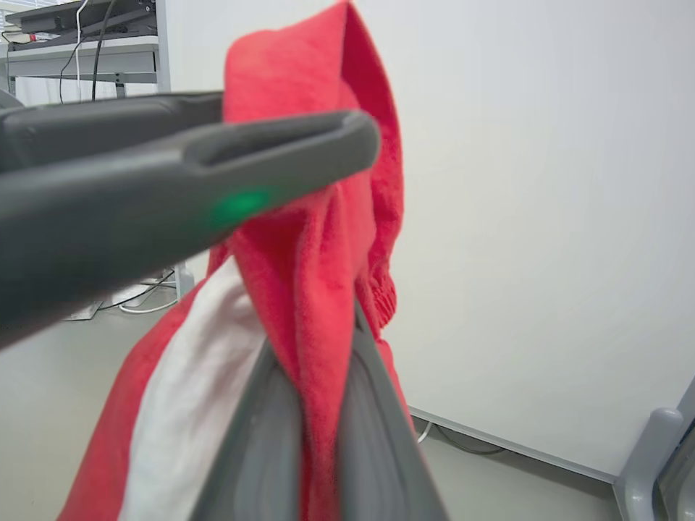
What's the camera's distance to pixel 549,242, in m? Use a full sentence. -> Pixel 549,242 sits 0.533 m from the camera.
Which object lies further away from the lens, pixel 661,239 or pixel 559,353? Use a full sentence. -> Of the two, pixel 661,239 and pixel 559,353, the farther is pixel 559,353.
how far away is pixel 473,260 from the camera in this shot
Measure in m. Use a full sentence. -> Measured from the camera, pixel 473,260 is 0.582 m away.
Give me the direct distance from pixel 473,260 to pixel 694,227. Measure in m. Use a full sentence. -> The distance of pixel 473,260 from pixel 694,227 is about 0.274 m.
Answer this for the image: pixel 520,37 closer to the camera than pixel 87,117? (yes/no) -> no
How far is pixel 694,227 from me, looking through this camera, in m? Use a full sentence. -> Pixel 694,227 sits 0.464 m from the camera.
